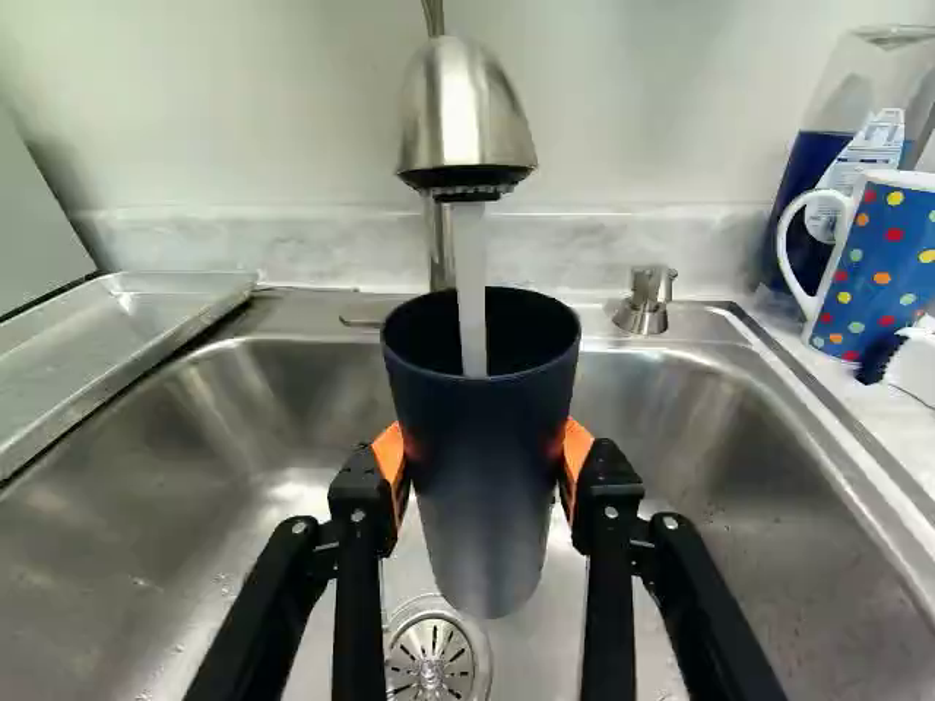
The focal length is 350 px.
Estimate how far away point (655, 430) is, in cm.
35.2
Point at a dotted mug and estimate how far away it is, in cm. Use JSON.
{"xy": [877, 263], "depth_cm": 25.6}
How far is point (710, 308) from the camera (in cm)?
38.3
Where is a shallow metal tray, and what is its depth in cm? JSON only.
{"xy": [110, 351], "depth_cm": 42.8}
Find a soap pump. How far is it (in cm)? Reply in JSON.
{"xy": [645, 300], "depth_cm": 33.6}
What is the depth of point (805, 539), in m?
0.23
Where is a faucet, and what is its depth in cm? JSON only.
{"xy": [465, 117], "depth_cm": 11.2}
